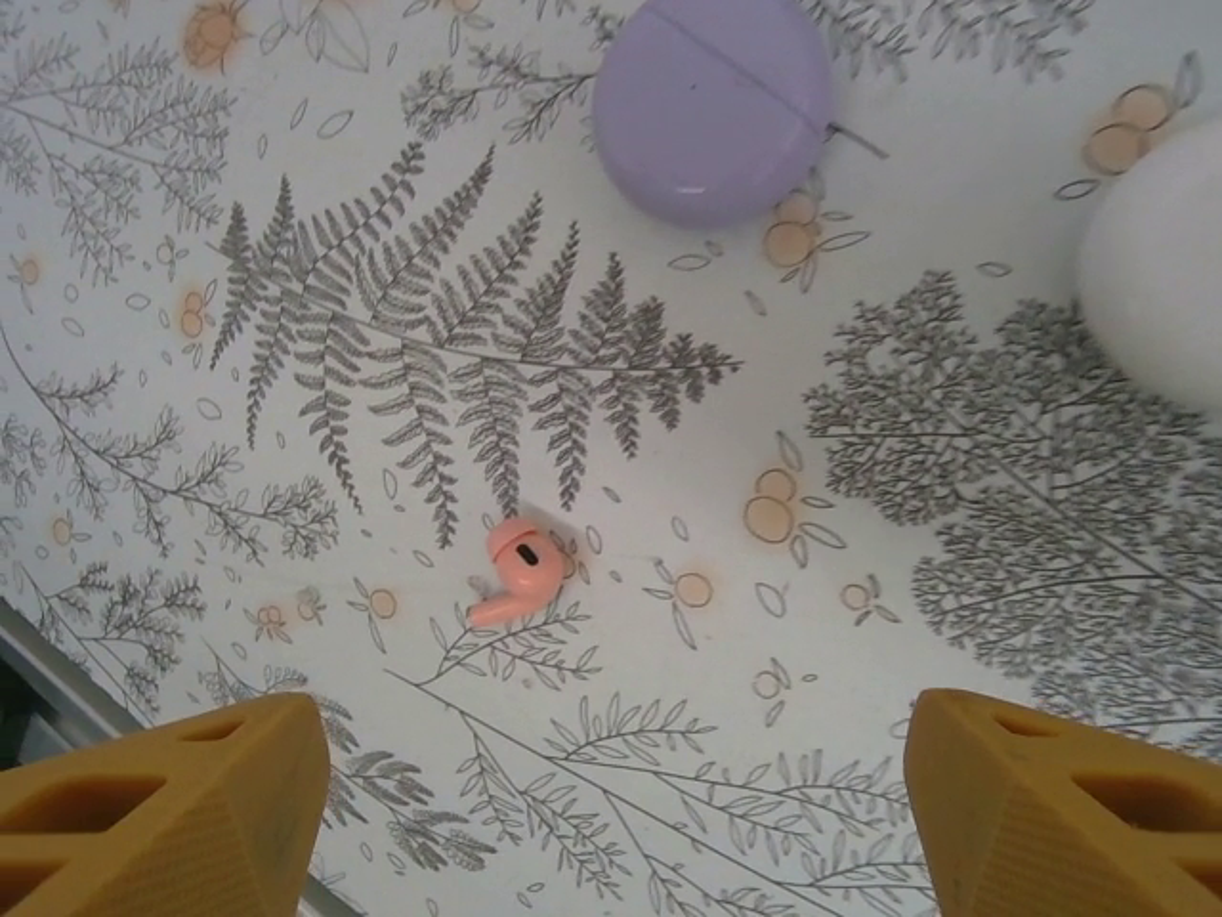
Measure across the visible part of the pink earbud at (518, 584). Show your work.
Physical span ≈ 2.5 cm
Edges: (510, 619), (532, 525)
Span in pixels = √((532 - 510)² + (619 - 525)²) = 97 px
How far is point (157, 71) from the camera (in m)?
0.23
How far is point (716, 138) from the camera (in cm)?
14.8
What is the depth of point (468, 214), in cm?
19.1
